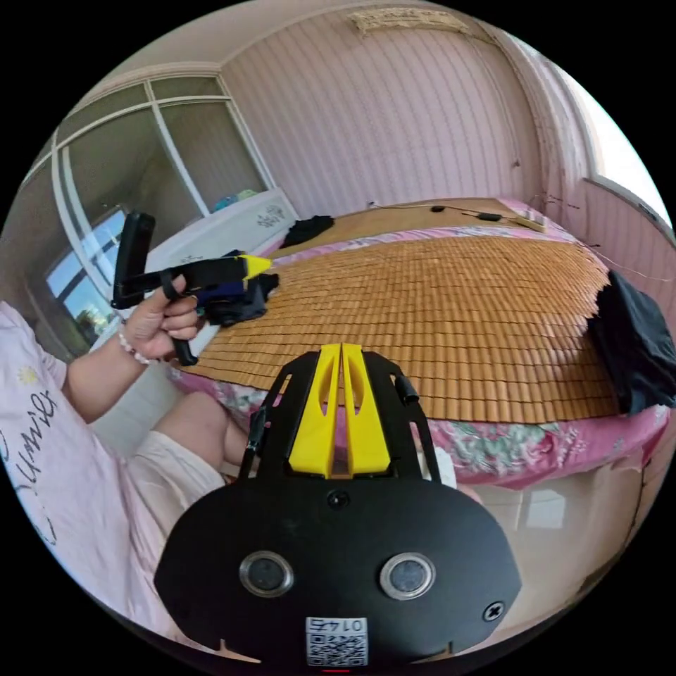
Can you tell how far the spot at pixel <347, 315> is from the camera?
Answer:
0.60 metres
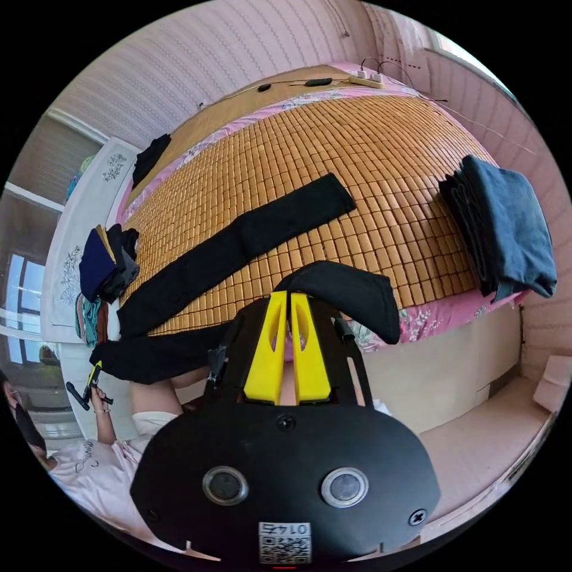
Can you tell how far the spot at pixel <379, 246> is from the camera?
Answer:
0.30 metres
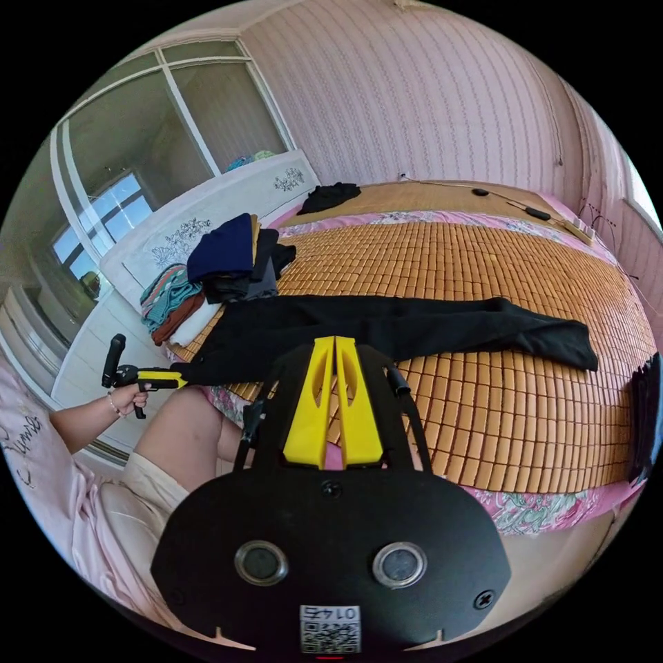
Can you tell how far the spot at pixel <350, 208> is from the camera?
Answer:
1.08 metres
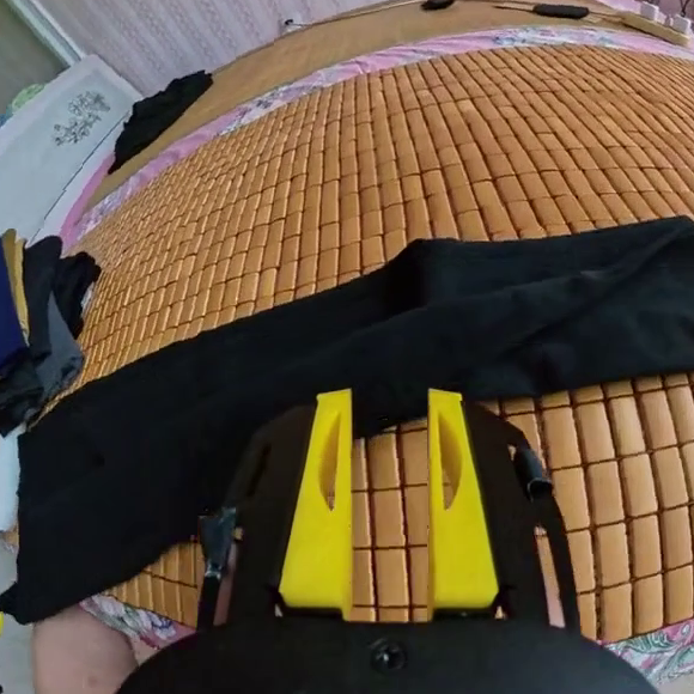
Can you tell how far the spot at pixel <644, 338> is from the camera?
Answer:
0.18 metres
